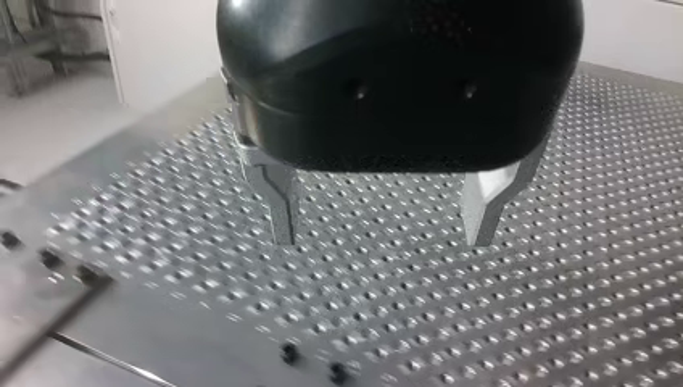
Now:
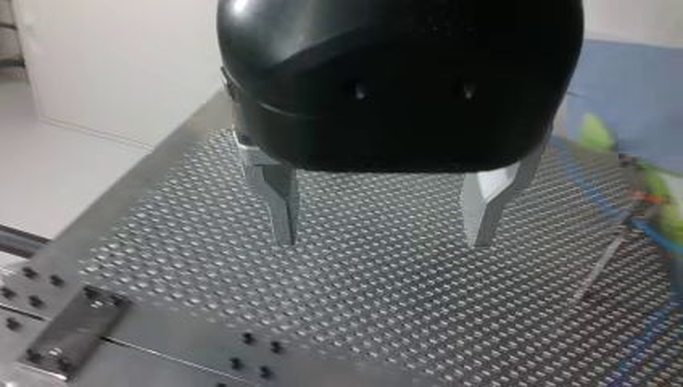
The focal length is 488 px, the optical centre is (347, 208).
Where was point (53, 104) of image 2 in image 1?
[134, 93]
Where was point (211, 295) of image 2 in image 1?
[238, 276]
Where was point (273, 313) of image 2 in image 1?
[333, 311]
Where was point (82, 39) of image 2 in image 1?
[161, 22]
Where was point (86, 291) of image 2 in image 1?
[46, 256]
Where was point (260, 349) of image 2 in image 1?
[307, 371]
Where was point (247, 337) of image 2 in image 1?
[286, 349]
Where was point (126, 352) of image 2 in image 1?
[81, 358]
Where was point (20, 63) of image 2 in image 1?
[106, 57]
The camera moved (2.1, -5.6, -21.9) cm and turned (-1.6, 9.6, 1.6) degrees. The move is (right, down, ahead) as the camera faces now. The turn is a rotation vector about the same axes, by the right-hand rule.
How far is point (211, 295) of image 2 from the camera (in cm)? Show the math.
Match in image 1: (238, 276)
Lens distortion: small
With the camera's turn undone = (238, 276) rotated by (1.6, -9.6, -1.6) degrees = (150, 270)
Parallax in x = 150 - 211 = -61 px
Pixels from centre = 150 - 347 = -197 px
Depth = (focal length * move right - pixels from centre * move ahead) / parallax = (488 * 2.1 - (-197) * (-21.9)) / (-61) = (1024.8 - 4314.3) / (-61) = -3289.5 / (-61) = 53.9 cm
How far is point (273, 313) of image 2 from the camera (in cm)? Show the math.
Match in image 1: (333, 311)
Lens distortion: small
With the camera's turn undone = (333, 311) rotated by (1.6, -9.6, -1.6) degrees = (253, 300)
Parallax in x = 253 - 273 = -20 px
Pixels from centre = 253 - 347 = -94 px
Depth = (focal length * move right - pixels from centre * move ahead) / parallax = (488 * 2.1 - (-94) * (-21.9)) / (-20) = (1024.8 - 2058.6) / (-20) = -1033.8 / (-20) = 51.7 cm
